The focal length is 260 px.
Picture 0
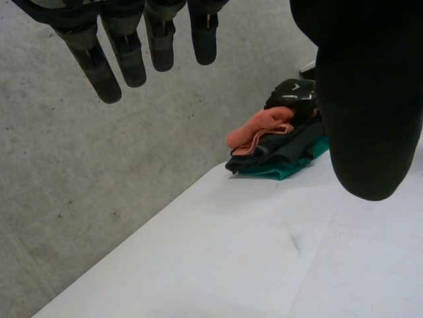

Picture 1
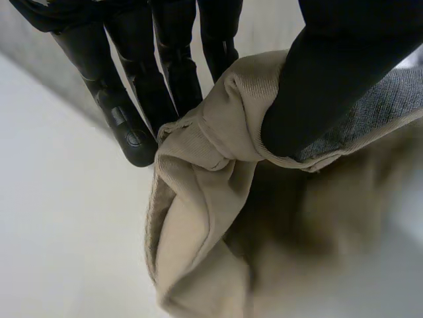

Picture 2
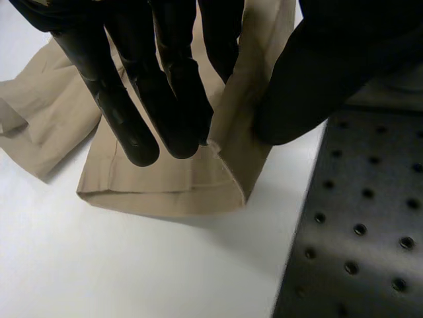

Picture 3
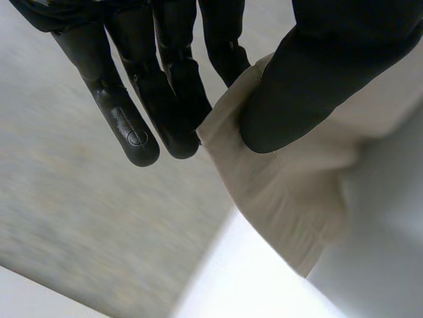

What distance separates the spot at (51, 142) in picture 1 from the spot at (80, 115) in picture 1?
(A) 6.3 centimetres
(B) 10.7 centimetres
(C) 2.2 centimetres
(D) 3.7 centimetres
(B) 10.7 centimetres
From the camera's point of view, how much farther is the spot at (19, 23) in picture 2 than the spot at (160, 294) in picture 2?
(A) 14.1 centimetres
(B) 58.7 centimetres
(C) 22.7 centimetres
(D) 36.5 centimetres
(D) 36.5 centimetres
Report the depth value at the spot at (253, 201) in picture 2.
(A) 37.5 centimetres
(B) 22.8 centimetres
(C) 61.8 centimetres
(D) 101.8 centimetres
(B) 22.8 centimetres
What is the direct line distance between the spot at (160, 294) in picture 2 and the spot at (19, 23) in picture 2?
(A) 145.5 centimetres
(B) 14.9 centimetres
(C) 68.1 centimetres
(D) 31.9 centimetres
(C) 68.1 centimetres
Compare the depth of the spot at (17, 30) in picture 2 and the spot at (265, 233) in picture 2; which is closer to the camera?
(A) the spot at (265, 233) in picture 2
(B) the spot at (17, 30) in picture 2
(A) the spot at (265, 233) in picture 2
